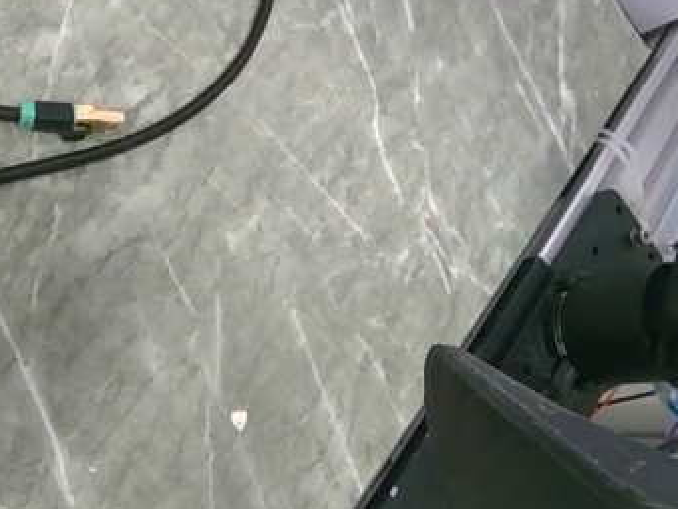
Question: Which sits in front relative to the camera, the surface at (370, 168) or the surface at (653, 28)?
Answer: surface at (370, 168)

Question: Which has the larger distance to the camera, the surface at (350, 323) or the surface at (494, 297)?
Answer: surface at (494, 297)

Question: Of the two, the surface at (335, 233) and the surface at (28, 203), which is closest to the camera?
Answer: surface at (28, 203)

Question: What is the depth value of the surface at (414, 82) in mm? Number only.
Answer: 445

